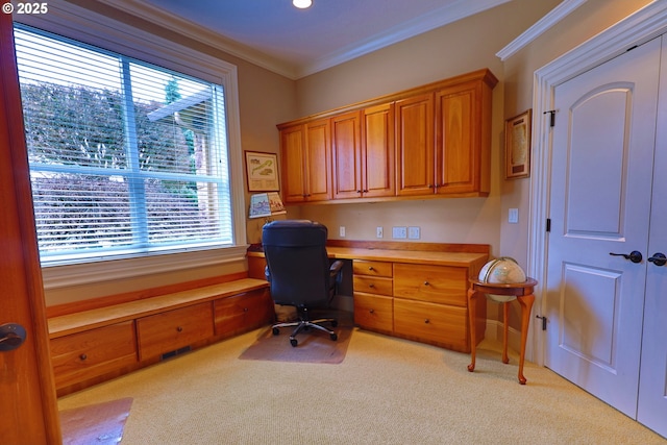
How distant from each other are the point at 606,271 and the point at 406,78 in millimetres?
2371

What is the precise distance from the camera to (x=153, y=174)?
275 centimetres

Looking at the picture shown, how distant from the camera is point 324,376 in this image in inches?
86.7

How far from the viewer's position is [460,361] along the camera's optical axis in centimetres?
237

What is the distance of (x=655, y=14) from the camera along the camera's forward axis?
150cm

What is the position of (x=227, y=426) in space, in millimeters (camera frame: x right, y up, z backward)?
(-605, -1169, -1714)

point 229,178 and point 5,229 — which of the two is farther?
point 229,178

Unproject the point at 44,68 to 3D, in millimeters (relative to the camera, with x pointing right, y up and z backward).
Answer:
(-2089, 1114, -2164)

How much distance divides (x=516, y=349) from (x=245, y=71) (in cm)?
386

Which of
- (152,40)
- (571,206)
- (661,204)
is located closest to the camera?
(661,204)

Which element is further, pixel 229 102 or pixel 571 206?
pixel 229 102

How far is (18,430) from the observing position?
69cm

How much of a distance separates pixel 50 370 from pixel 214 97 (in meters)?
3.01

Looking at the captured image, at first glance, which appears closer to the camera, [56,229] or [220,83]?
[56,229]

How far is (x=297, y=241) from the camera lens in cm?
251

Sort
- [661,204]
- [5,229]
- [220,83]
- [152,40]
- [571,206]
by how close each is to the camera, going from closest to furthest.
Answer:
[5,229]
[661,204]
[571,206]
[152,40]
[220,83]

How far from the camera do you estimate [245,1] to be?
2533 mm

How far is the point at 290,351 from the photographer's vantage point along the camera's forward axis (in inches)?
103

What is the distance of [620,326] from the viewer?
5.75 ft

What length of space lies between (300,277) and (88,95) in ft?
7.34

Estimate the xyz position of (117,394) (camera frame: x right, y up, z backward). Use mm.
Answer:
(-1475, -1173, -2043)

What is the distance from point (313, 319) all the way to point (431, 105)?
2.51 meters

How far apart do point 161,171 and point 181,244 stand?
72 centimetres
